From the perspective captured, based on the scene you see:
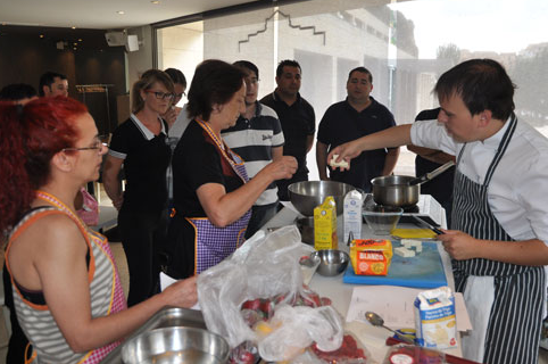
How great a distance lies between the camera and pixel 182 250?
1.94m

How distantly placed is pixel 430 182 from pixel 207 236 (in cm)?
178

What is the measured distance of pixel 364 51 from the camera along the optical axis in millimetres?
4586

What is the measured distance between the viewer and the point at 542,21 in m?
3.48

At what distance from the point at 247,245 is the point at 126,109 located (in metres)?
8.02

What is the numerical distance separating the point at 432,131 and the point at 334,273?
2.81 ft

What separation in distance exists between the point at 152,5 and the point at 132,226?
12.8 feet

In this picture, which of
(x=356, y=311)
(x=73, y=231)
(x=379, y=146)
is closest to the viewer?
(x=73, y=231)

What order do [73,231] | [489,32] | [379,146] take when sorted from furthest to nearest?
1. [489,32]
2. [379,146]
3. [73,231]

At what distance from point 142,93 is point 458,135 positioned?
192 centimetres

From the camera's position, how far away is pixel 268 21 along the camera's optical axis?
5.47m

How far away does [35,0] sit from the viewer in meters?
5.51

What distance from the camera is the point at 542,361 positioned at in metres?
2.91

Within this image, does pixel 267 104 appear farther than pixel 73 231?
Yes

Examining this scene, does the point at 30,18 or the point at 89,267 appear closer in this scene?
the point at 89,267

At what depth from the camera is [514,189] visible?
153 cm

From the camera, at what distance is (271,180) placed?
6.02 ft

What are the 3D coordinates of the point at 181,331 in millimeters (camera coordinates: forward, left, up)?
(1092, 212, -341)

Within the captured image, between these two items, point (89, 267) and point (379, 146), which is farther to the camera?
point (379, 146)

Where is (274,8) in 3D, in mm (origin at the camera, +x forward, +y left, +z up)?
(5393, -6, 1986)

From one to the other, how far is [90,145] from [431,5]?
3666 millimetres

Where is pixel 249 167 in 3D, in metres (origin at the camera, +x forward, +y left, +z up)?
(2.78, 0.14, 0.08)

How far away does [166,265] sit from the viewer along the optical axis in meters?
1.98
